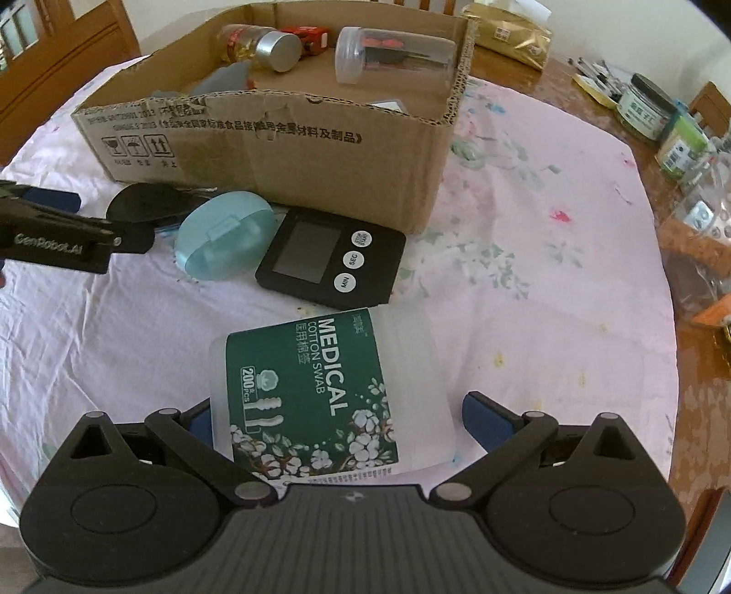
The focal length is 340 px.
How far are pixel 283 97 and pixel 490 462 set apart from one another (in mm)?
147

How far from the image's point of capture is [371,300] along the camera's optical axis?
161 mm

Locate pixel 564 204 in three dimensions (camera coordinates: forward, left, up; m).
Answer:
(0.205, -0.154, 0.079)

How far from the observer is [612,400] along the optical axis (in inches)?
5.78

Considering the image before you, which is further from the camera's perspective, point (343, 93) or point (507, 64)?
point (507, 64)

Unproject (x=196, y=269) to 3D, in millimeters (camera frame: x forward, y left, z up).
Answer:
(162, 81, 23)

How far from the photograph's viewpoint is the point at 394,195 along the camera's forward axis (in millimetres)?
156

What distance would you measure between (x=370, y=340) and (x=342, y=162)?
0.083 metres

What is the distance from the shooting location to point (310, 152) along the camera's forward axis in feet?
0.478

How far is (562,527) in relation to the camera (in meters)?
0.040

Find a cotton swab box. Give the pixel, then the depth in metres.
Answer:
(315,397), 0.114 metres

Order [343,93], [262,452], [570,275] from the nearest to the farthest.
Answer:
1. [262,452]
2. [570,275]
3. [343,93]

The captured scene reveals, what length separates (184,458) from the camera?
0.208ft

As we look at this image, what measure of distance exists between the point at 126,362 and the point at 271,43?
26.8 cm

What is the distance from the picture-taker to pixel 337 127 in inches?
5.06

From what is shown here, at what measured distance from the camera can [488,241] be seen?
0.186m

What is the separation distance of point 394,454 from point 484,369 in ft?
0.238

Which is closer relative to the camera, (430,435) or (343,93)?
(430,435)
